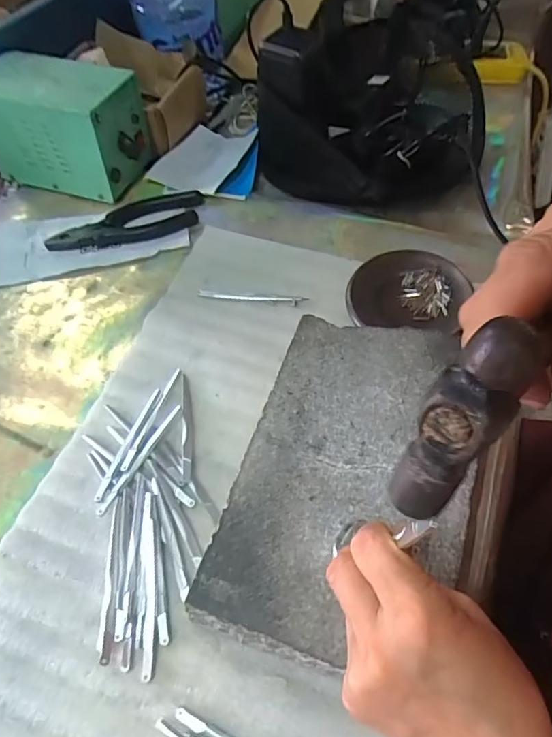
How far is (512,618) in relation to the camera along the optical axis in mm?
356

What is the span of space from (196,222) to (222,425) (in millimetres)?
250

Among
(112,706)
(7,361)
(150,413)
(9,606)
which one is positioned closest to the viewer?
(112,706)

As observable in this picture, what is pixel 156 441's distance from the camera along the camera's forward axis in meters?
0.400

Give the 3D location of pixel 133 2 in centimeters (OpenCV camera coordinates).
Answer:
(-16.9, -43.7, 62.8)

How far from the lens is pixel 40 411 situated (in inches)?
17.15

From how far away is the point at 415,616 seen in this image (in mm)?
190

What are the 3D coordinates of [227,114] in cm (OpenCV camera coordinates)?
(-6.3, -33.5, 67.9)

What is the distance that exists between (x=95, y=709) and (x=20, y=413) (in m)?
0.245

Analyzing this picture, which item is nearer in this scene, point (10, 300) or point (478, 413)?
point (478, 413)

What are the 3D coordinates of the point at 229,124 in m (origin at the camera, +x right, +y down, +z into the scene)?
(-0.059, -0.318, 0.672)

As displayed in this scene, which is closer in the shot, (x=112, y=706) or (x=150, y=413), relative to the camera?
(x=112, y=706)

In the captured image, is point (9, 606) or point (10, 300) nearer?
point (9, 606)

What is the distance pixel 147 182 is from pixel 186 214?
81 mm

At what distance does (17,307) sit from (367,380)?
36.3cm

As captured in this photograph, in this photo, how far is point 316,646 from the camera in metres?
0.266

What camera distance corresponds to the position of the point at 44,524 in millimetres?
372

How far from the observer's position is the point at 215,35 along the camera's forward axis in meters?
0.659

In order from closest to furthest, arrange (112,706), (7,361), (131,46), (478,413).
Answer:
1. (478,413)
2. (112,706)
3. (7,361)
4. (131,46)

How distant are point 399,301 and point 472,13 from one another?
44.3 centimetres

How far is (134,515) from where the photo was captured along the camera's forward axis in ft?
1.198

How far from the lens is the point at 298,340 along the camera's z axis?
1.258 feet

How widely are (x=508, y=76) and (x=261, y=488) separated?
2.234 ft
